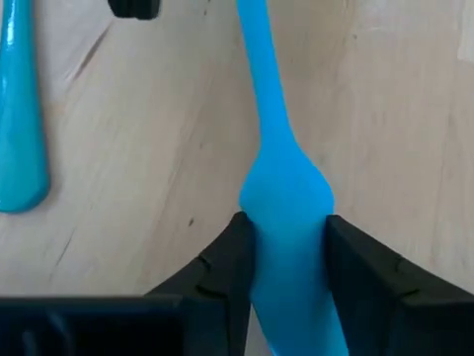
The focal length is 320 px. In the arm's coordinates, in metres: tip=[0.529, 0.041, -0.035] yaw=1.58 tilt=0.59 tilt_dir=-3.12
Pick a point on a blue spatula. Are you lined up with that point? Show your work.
Blue spatula: pixel (282, 198)
Where the gripper would land: (292, 231)
Error right in the picture ≈ -0.003 m
Error up in the picture ≈ 0.010 m
Picture right, in the arm's axes = (cos(yaw), sin(yaw)) = (cos(1.58), sin(1.58)) = (-0.009, 1.000)
Picture up, in the arm's axes = (-sin(yaw), cos(yaw)) = (-1.000, -0.009)
Move = error right × picture right + error up × picture up = -0.003 × (-0.009, 1.000) + 0.010 × (-1.000, -0.009) = (-0.010, -0.003) m
New position = tip + move = (0.529, 0.041) + (-0.010, -0.003) = (0.519, 0.038) m
Distance to move = √((-0.010)² + (-0.003)²) = 0.010 m
Lined up (within 0.02 m)? 0.010 < 0.02, so yes
